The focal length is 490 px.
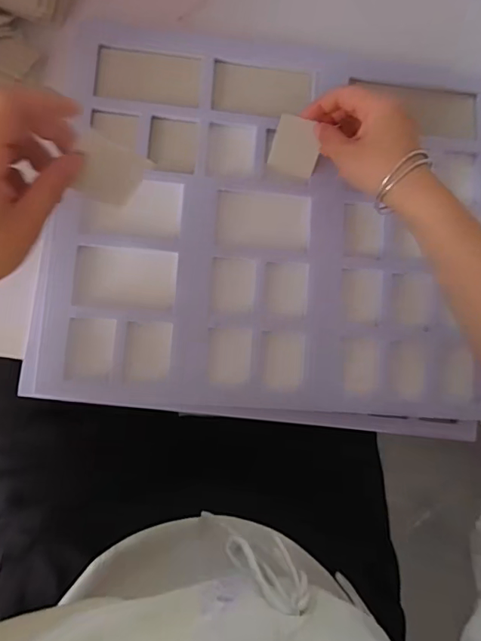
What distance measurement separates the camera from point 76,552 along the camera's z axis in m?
0.437

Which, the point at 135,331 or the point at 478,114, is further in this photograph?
the point at 478,114

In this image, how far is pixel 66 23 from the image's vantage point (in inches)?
17.37

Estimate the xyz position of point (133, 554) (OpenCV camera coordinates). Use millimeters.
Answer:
(-90, 192, 414)

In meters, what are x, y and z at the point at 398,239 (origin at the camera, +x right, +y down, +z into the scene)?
(0.152, -0.080, 0.482)

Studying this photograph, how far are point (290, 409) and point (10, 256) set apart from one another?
28.6 centimetres

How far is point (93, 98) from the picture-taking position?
434mm

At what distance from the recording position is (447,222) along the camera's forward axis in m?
0.362

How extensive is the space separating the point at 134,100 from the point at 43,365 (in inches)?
10.24

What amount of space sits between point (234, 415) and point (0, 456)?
24.1 centimetres

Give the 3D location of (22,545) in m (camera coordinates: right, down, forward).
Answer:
(-0.204, 0.209, 0.459)

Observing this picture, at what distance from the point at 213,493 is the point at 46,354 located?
21.5 centimetres

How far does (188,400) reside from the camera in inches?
17.37

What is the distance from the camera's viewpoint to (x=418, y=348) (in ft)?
1.577

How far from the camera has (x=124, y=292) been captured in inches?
17.11

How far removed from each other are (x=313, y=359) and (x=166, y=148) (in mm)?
240

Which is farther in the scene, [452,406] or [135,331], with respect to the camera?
[452,406]

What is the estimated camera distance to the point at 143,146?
0.441 meters

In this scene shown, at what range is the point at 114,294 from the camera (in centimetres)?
43.3

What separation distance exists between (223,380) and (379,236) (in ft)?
0.675

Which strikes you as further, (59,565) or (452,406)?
(452,406)
